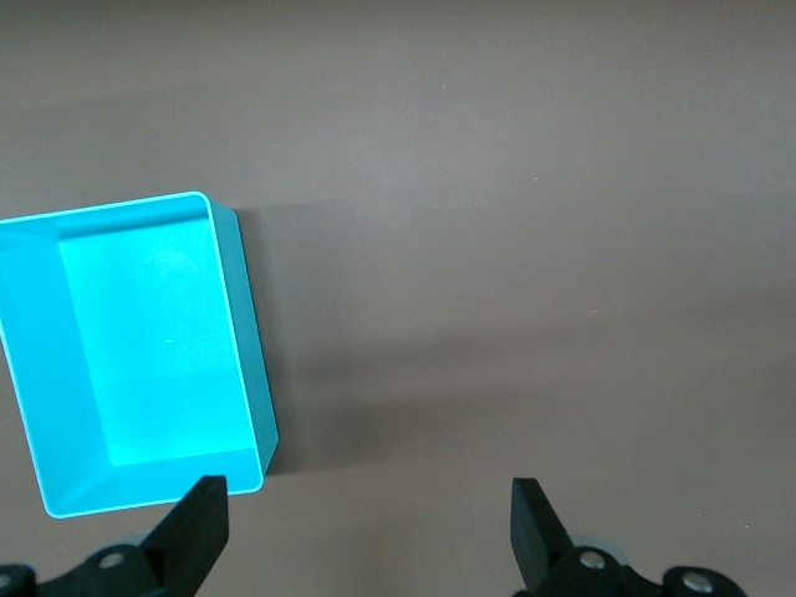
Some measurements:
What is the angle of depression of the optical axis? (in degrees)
83
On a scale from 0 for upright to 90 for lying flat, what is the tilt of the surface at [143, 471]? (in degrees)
5
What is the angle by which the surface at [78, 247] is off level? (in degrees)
2
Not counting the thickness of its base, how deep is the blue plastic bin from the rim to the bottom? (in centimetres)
9.5
